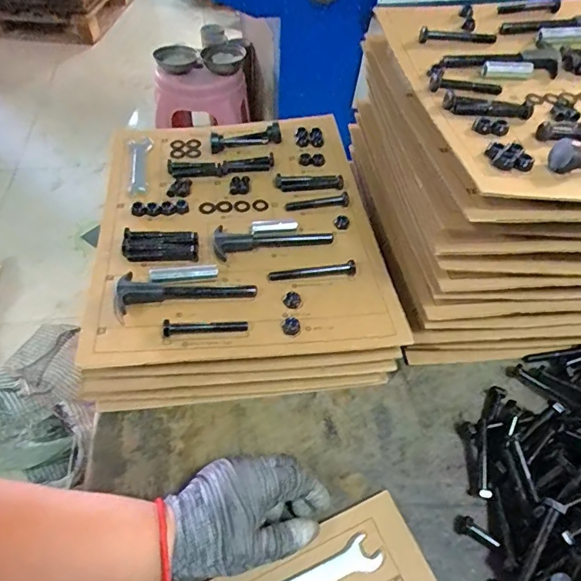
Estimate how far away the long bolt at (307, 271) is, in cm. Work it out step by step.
Endpoints: (268, 274), (356, 267)
Actual size ≈ 9.1 cm
Size in the image = sqrt((356 - 268)^2 + (274 - 267)^2) = 88 px
Focal length ≈ 460 px
Distance = focal length * actual size / size in the image = 460 * 9.1 / 88 = 47.6 cm
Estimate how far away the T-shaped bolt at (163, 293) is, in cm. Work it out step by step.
Endpoints: (114, 311), (256, 286)
Actual size ≈ 13.8 cm
Size in the image = sqrt((256 - 114)^2 + (311 - 286)^2) = 144 px
Distance = focal length * actual size / size in the image = 460 * 13.8 / 144 = 44.1 cm
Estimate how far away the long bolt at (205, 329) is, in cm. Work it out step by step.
Endpoints: (162, 328), (248, 328)
Actual size ≈ 7.8 cm
Size in the image = 248 - 162 = 86 px
Distance = focal length * actual size / size in the image = 460 * 7.8 / 86 = 41.7 cm
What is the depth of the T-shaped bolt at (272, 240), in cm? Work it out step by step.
Endpoints: (213, 237), (331, 243)
Actual size ≈ 13.0 cm
Size in the image = sqrt((331 - 213)^2 + (243 - 237)^2) = 118 px
Distance = focal length * actual size / size in the image = 460 * 13.0 / 118 = 50.7 cm
